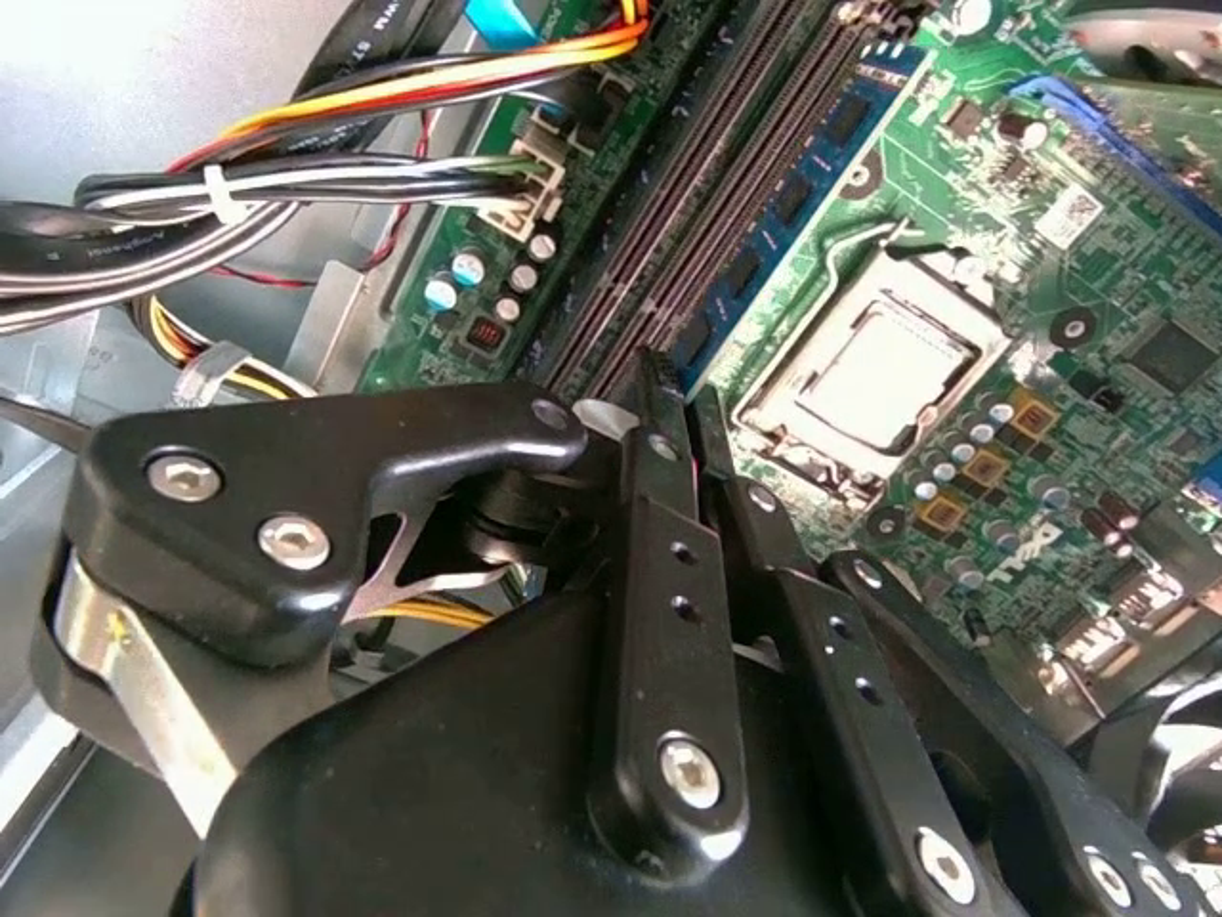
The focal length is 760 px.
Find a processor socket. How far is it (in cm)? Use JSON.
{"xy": [884, 362], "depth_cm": 19.7}
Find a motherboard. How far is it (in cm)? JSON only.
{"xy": [944, 295], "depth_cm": 18.9}
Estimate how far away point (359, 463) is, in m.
0.088
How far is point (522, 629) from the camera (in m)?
0.083
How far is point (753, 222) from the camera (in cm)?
17.9
